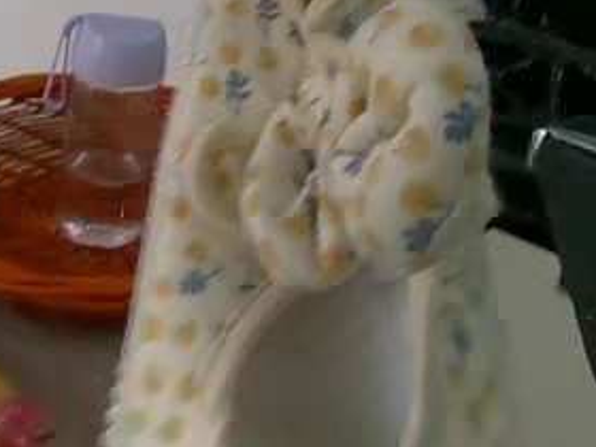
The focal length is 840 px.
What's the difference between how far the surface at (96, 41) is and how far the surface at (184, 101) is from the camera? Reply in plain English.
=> Roughly 34.8 cm farther from the camera.
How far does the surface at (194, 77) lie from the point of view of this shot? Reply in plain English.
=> About 15.4 cm from the camera.
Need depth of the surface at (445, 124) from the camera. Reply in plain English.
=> The camera is 11.9 cm from the surface at (445, 124).
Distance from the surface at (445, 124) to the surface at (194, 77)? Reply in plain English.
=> It comes to 5.5 cm.
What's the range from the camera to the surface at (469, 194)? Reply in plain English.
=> Roughly 12.3 cm.
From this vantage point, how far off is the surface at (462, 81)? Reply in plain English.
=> Somewhere near 12.0 cm.
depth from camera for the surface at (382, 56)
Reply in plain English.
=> Roughly 12.6 cm from the viewpoint.
